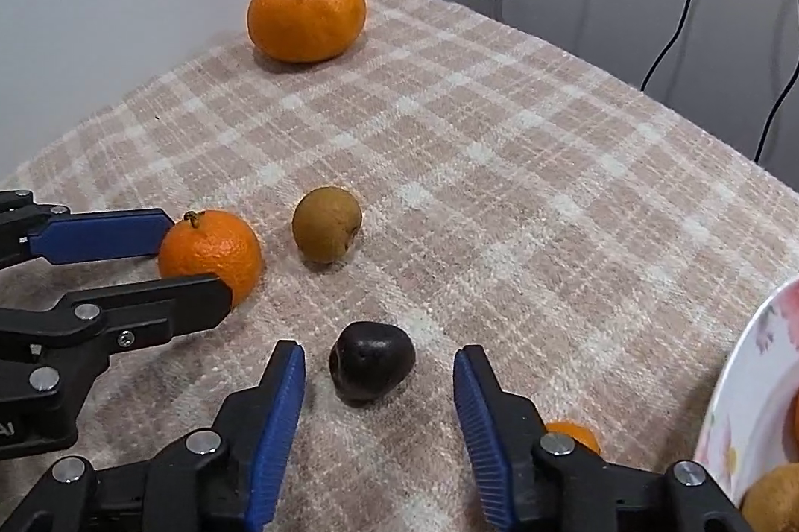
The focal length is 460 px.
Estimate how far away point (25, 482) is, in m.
0.110
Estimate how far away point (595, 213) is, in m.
0.168
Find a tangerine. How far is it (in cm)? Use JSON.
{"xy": [215, 253], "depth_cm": 14.3}
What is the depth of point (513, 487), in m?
0.069
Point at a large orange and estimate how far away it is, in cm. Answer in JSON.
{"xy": [306, 13], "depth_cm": 23.0}
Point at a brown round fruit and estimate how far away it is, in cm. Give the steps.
Pixel: (327, 223)
Endpoints: (304, 261), (344, 188)
Apparent size = √((344 − 304)² + (261 − 188)²) = 83 px
Physical size ≈ 3.0 cm
Distance from the camera = focal length × physical size ÷ apparent size = 460 × 3.0 ÷ 83 = 16.6 cm
